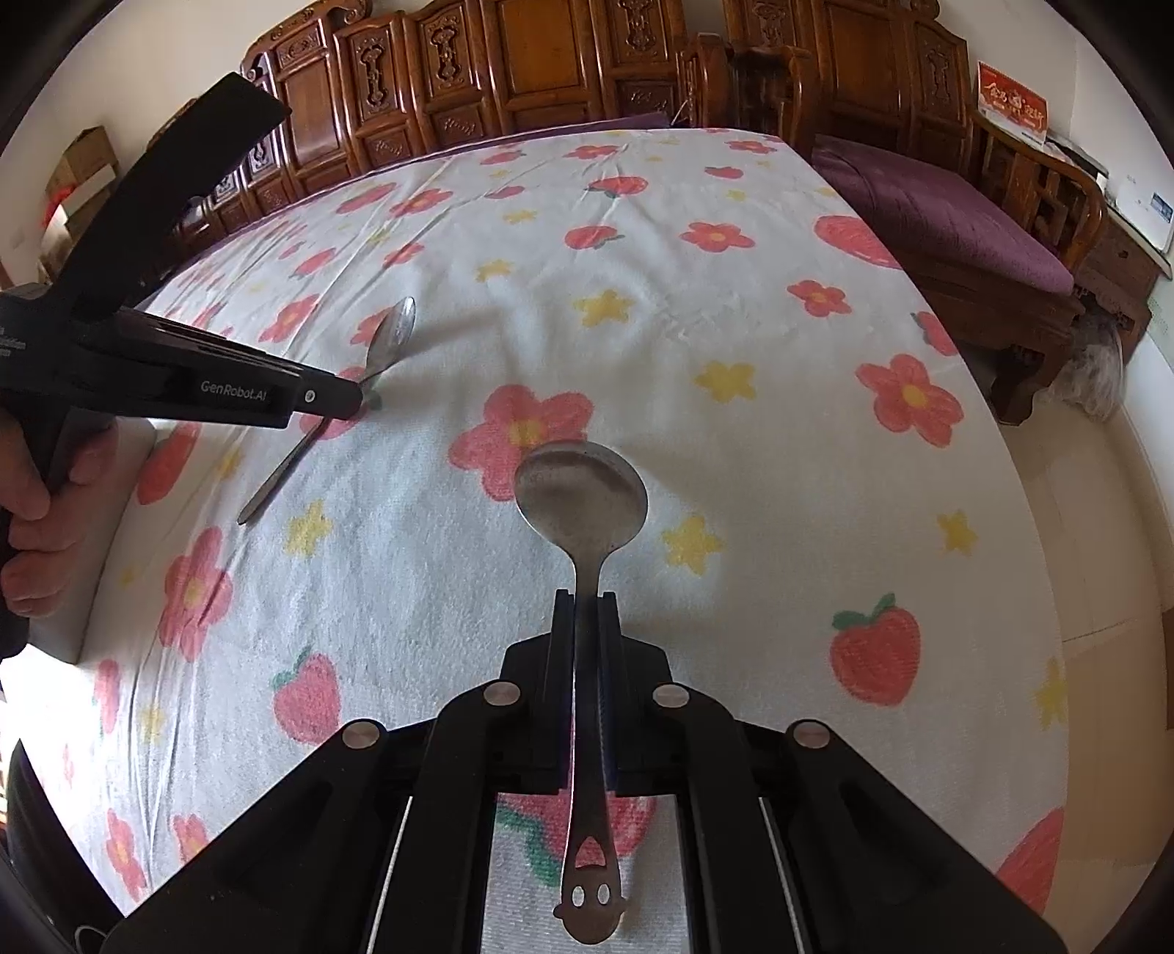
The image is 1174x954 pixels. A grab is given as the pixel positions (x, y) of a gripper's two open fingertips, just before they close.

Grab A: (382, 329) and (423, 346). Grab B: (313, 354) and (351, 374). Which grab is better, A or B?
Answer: A

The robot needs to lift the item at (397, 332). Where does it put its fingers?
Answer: [[369, 330], [426, 355]]

